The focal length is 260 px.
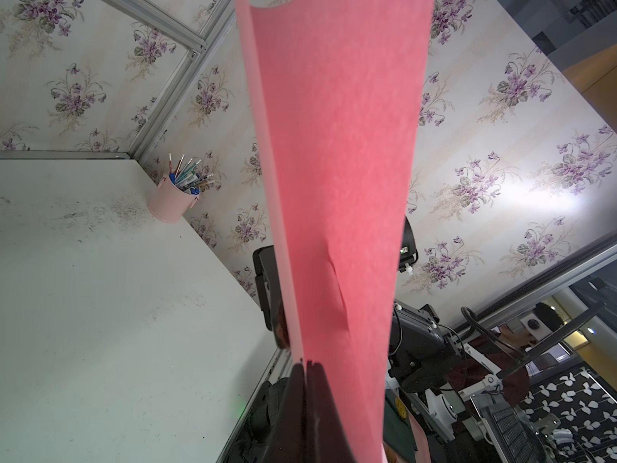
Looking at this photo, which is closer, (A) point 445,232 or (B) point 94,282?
(B) point 94,282

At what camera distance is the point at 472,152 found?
0.640m

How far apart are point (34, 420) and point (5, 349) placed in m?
0.105

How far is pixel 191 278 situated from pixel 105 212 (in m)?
0.249

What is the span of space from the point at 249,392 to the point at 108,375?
29.9cm

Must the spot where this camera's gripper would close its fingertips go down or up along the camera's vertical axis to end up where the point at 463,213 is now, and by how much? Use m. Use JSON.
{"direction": "up", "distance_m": 0.092}

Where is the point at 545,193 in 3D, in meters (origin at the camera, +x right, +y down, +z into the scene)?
(0.563, -0.084, 0.615)

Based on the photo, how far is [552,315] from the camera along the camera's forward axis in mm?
632

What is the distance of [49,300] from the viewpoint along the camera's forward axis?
445 mm

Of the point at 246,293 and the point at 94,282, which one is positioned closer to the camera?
the point at 94,282

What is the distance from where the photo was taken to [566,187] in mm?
600

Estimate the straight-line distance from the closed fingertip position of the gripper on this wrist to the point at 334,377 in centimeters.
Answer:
1.5

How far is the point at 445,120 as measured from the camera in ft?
2.103

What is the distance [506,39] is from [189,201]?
33.84 inches

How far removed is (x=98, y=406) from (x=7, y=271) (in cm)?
25.7

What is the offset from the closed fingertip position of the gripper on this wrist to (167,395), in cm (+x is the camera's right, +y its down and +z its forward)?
(-26.5, 23.9, 39.6)

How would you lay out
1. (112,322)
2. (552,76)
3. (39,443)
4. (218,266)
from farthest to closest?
1. (218,266)
2. (552,76)
3. (112,322)
4. (39,443)

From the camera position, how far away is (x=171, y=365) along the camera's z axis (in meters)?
0.528

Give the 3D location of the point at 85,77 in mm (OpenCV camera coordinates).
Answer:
(-505, -327, 585)

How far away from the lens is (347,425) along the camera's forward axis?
0.111 meters

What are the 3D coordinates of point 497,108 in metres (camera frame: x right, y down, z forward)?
(0.444, -0.270, 0.606)

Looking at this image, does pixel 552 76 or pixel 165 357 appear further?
pixel 552 76

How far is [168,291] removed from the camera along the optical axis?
62.5cm

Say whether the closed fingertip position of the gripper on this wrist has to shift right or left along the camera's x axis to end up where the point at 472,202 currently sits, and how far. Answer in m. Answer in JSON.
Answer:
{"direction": "right", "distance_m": 0.419}

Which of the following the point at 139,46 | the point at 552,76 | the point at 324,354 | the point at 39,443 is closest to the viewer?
the point at 324,354

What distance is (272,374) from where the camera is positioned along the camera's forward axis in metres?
0.696

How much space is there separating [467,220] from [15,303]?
0.925 metres
